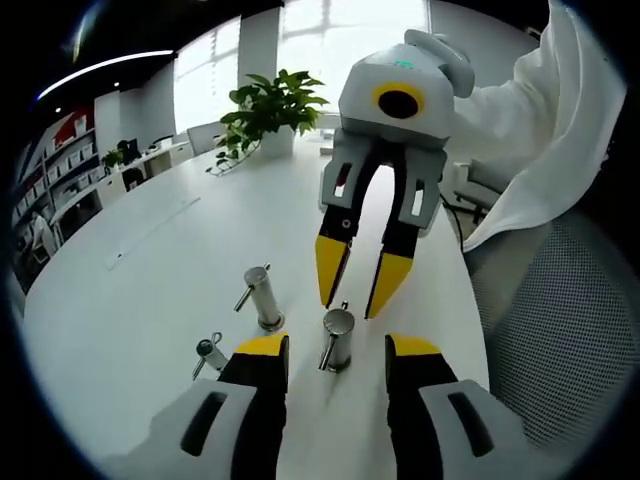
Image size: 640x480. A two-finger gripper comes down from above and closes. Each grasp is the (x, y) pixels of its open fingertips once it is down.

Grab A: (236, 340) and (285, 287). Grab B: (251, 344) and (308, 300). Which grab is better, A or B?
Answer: A

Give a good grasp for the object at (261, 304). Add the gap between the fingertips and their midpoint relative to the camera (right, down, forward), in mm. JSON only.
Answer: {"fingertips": [[233, 291], [296, 310]], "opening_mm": 65, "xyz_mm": [-62, 49, 172]}

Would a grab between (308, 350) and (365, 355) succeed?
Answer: Yes

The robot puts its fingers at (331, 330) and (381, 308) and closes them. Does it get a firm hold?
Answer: No

